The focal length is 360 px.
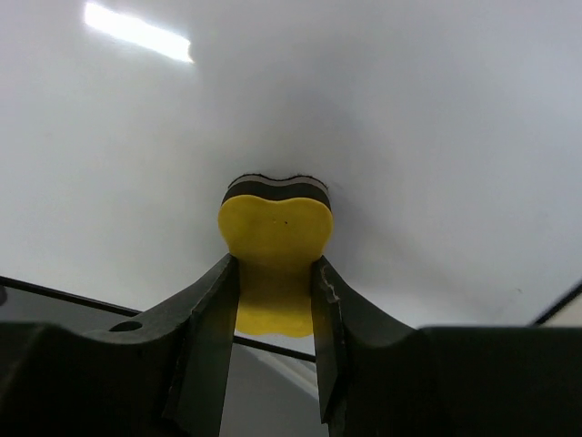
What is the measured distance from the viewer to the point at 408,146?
154mm

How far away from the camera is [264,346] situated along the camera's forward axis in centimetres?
25.7

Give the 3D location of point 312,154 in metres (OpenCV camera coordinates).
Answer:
(0.009, -0.031, 0.157)

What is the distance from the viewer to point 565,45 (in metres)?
0.13

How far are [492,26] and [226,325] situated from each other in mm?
141

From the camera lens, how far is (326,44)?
0.13 m

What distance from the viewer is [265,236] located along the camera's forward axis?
130mm

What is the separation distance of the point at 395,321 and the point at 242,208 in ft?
0.21

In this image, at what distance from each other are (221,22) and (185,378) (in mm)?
122

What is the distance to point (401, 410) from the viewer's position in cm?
4.5

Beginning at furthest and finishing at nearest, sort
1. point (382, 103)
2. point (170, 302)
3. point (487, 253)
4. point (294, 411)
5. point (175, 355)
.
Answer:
point (294, 411) > point (487, 253) > point (382, 103) > point (170, 302) > point (175, 355)

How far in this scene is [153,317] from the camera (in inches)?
3.25

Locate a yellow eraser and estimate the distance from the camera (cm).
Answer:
[275, 231], 12.9 cm

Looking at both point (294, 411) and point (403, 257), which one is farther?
point (294, 411)

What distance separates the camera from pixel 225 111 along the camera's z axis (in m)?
0.15

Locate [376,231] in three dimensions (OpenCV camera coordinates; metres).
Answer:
(0.042, 0.004, 0.178)

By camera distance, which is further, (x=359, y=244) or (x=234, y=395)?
(x=234, y=395)

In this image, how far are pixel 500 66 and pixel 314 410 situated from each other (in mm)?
263
